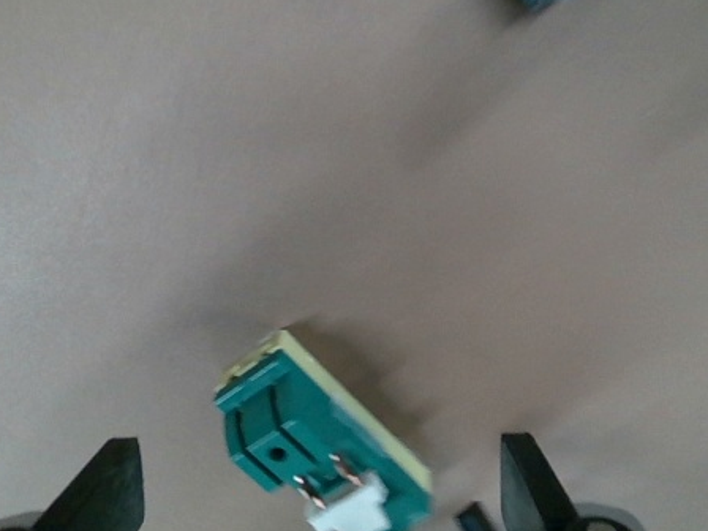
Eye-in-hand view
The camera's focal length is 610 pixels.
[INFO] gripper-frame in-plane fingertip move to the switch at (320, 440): left 0.3 in / down 1.9 in
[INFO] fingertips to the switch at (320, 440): 4.5 in
